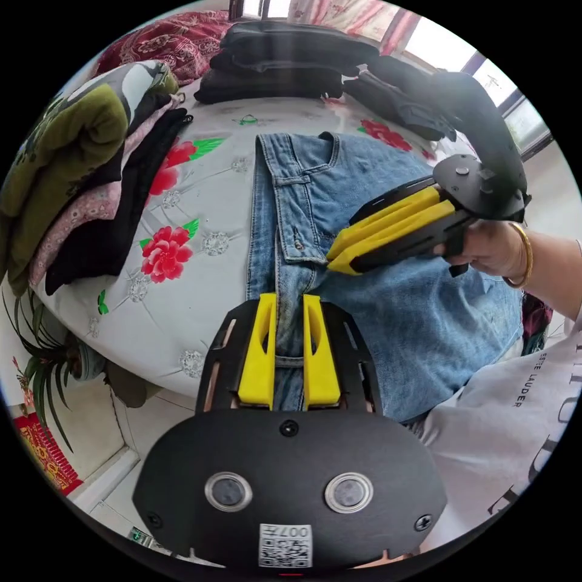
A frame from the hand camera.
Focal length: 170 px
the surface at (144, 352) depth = 162 mm
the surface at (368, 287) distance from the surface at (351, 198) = 130 mm
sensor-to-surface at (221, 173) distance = 211 mm
